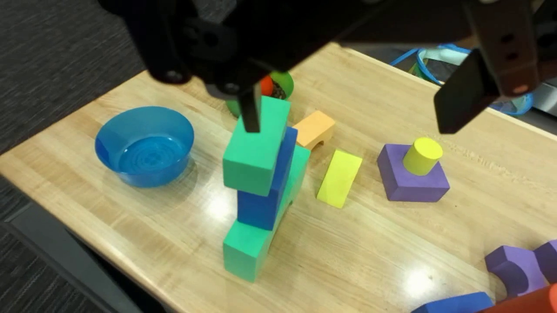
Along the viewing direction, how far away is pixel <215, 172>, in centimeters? Depth: 43.6 cm.
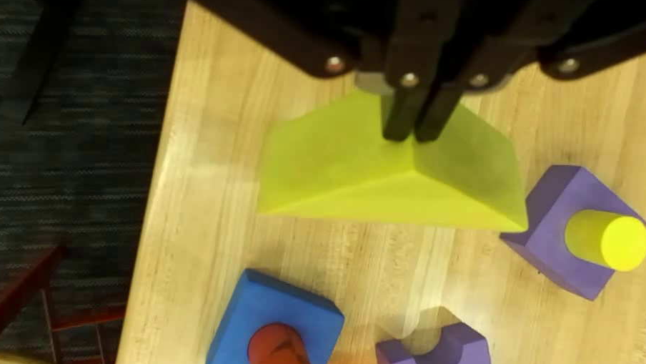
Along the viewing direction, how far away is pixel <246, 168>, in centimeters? Depth: 36.4 cm.
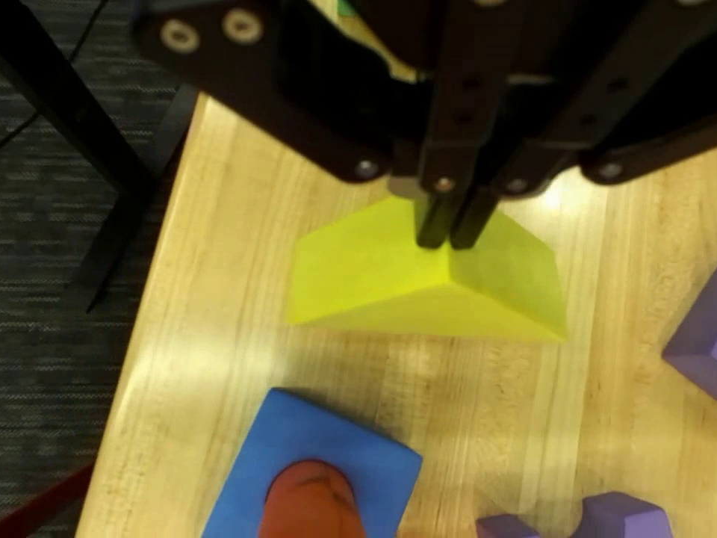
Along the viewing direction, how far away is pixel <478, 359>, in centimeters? Depth: 30.9 cm.
